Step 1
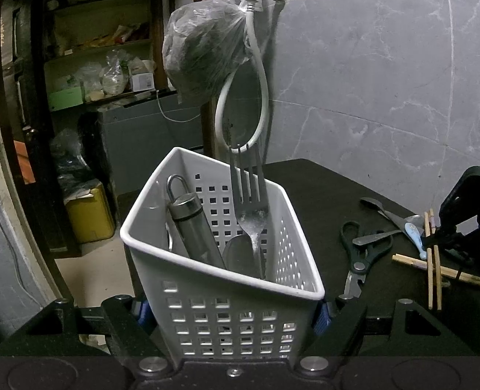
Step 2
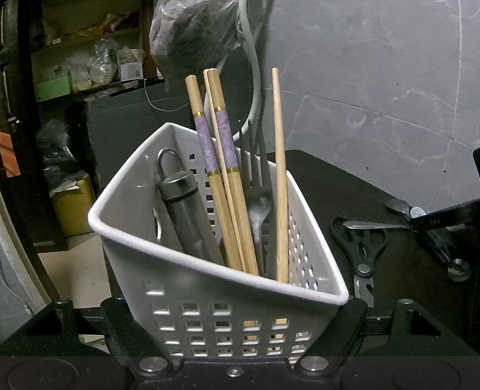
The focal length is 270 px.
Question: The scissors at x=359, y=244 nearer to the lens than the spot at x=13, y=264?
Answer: yes

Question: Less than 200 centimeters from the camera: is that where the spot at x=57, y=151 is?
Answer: yes

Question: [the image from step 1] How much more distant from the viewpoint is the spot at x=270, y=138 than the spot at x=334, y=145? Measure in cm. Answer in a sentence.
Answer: It's 25.0 centimeters deeper.

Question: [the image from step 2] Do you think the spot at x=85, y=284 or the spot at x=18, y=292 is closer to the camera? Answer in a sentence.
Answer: The spot at x=18, y=292 is closest.

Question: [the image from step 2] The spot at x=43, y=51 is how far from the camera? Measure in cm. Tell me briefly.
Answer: Estimated at 131.8 centimeters.

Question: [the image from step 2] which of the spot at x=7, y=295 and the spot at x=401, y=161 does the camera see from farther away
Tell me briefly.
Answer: the spot at x=7, y=295

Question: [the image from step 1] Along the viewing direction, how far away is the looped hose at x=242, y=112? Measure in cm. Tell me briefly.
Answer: Approximately 86.0 centimeters.

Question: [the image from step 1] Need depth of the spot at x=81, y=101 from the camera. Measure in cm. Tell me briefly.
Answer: Approximately 155.9 centimeters.

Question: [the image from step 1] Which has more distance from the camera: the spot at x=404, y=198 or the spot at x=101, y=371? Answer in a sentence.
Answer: The spot at x=404, y=198 is farther.

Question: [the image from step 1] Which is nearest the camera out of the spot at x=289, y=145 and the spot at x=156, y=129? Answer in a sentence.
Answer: The spot at x=289, y=145 is closest.

